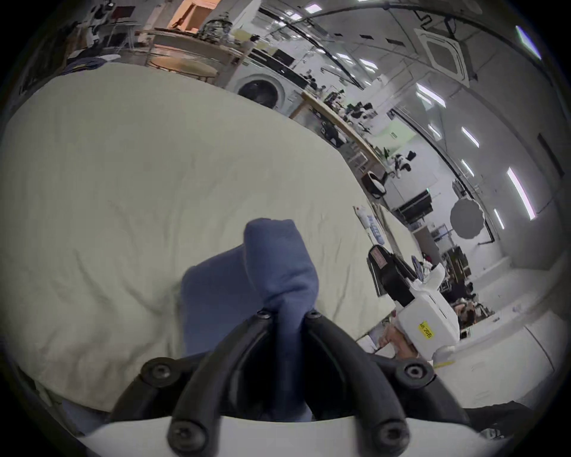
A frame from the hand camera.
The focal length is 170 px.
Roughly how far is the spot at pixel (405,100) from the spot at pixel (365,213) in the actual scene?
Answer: Straight line: 883.3cm.
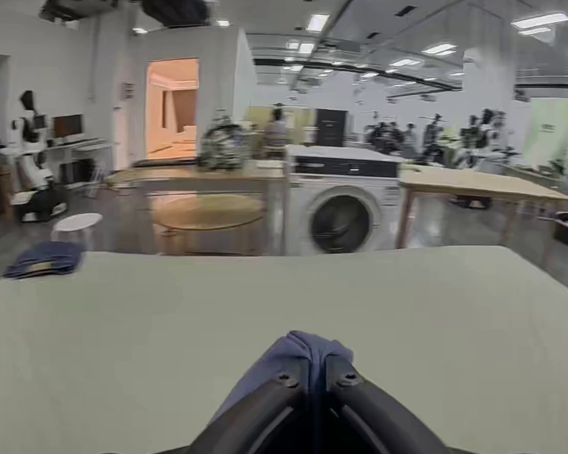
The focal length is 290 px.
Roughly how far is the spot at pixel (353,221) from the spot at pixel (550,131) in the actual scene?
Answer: Straight line: 470.4cm.
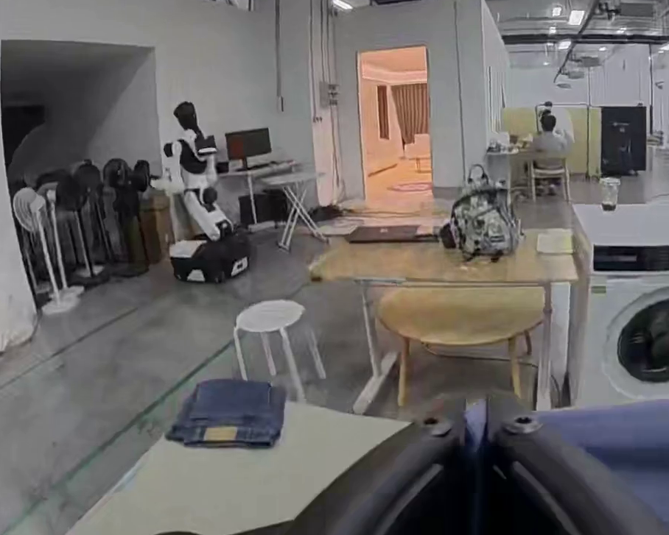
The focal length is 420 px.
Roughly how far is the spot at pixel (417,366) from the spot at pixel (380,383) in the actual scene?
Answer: Straight line: 27.6cm.
